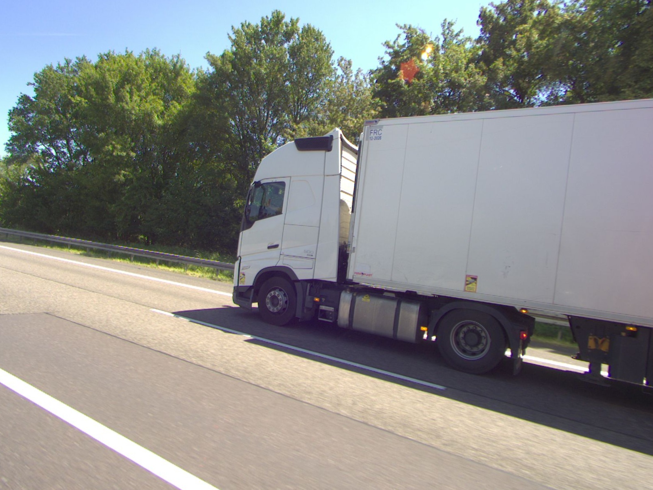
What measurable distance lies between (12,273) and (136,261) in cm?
1071

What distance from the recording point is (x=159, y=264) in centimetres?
2152

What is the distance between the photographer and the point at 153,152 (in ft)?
90.7

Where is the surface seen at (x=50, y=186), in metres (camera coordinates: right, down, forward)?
(-22.13, -4.51, 31.23)

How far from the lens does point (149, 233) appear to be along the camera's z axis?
27.0 meters

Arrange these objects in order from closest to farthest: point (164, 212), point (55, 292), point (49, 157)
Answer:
point (55, 292) → point (164, 212) → point (49, 157)

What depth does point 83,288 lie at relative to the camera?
10.1 m

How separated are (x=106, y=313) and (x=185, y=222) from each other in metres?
19.6

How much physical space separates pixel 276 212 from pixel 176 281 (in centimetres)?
777

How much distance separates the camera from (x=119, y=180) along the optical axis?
25.6 meters

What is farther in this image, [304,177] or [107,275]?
[107,275]

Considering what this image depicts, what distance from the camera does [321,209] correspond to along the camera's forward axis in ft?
25.9

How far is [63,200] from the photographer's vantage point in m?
30.7

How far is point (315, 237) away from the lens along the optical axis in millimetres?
7858

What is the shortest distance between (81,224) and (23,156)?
460 inches

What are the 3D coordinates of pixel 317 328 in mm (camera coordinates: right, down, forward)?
(-198, 1548, 7727)

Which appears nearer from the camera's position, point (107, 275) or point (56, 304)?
point (56, 304)

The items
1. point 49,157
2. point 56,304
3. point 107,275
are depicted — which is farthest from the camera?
point 49,157

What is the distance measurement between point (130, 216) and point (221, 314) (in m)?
22.5

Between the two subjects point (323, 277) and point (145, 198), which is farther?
point (145, 198)

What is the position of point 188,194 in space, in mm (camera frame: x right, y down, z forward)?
(-9879, -3452, 28281)

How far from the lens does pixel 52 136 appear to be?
29.9m

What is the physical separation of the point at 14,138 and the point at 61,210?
21.4ft
